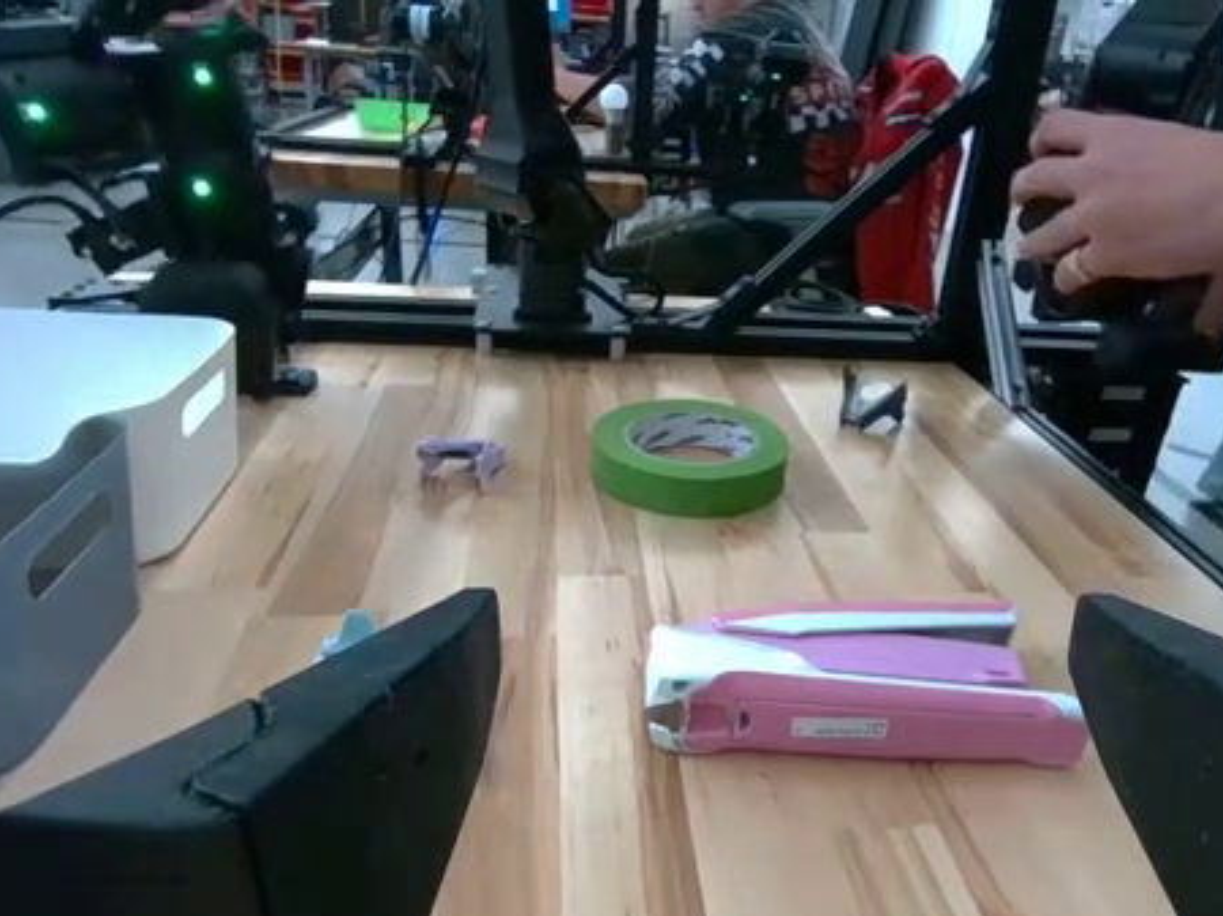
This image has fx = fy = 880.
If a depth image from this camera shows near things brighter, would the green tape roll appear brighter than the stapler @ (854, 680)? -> no
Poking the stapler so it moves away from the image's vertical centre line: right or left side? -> left
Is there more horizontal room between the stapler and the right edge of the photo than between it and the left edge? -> no
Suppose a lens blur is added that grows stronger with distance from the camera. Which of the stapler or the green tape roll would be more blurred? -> the green tape roll
